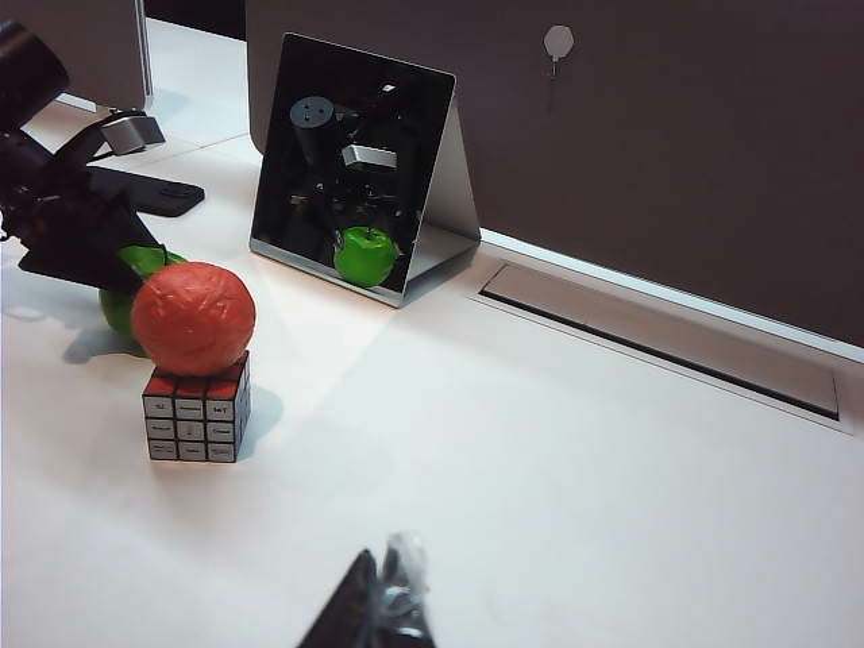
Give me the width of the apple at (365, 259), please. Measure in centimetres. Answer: 6 cm or so.
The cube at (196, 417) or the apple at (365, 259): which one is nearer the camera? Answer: The cube, I think.
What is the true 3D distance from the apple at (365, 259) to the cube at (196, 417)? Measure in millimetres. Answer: It's about 272 mm.
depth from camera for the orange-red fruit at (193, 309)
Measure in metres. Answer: It's roughly 0.38 m from the lens.
